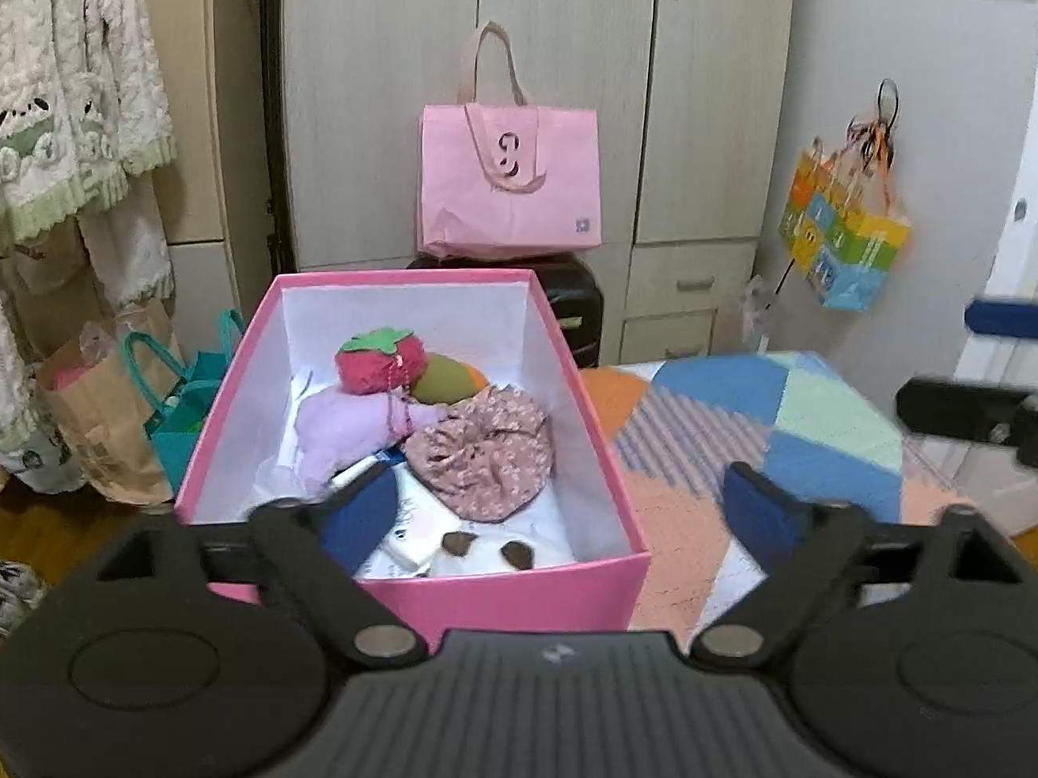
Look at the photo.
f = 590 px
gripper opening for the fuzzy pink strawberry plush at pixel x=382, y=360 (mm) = 43
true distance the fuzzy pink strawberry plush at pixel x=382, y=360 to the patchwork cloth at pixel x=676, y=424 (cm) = 25.1
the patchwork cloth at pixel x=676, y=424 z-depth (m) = 0.489
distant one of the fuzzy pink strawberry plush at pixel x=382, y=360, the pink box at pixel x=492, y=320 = pink box
